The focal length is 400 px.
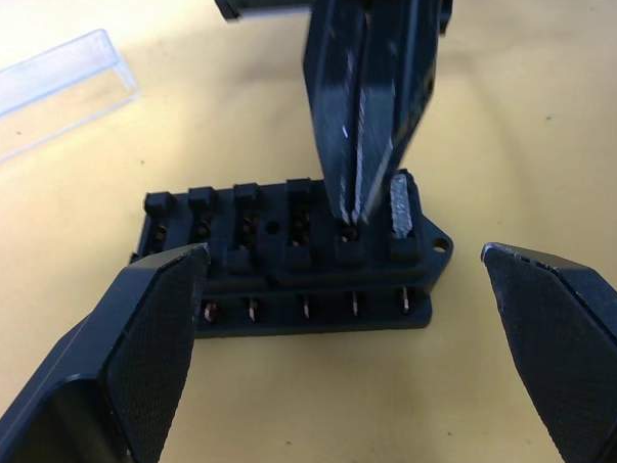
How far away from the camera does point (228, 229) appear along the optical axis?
123mm

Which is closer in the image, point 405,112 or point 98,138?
point 405,112

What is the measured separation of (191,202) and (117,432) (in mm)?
73

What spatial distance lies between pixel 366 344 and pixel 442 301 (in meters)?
0.029

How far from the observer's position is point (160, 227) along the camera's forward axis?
0.127 meters

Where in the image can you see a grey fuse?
[400, 202]

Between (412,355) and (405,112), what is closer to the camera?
(405,112)

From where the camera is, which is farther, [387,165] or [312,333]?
[312,333]

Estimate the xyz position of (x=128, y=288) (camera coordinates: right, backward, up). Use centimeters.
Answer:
(-3.1, -7.0, -1.0)

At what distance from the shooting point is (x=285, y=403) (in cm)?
12.2

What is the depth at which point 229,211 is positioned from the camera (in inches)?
4.95

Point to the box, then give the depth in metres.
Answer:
(288,246), 0.117 metres

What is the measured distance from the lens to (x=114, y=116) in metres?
0.202

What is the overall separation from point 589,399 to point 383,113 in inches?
2.64

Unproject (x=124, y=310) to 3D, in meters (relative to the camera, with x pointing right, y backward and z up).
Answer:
(-0.030, -0.065, -0.013)

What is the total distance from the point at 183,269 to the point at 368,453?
0.244ft

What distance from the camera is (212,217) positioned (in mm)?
126

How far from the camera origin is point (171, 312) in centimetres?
7.7

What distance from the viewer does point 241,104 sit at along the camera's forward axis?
191mm
